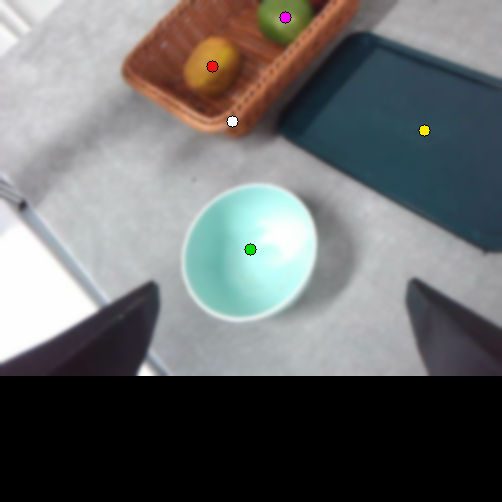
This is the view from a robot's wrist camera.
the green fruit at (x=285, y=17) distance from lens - 0.439 metres.
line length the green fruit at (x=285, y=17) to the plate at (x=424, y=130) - 0.199 metres.
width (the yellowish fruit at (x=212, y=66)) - 0.058 metres.
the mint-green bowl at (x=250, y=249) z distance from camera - 0.388 metres.
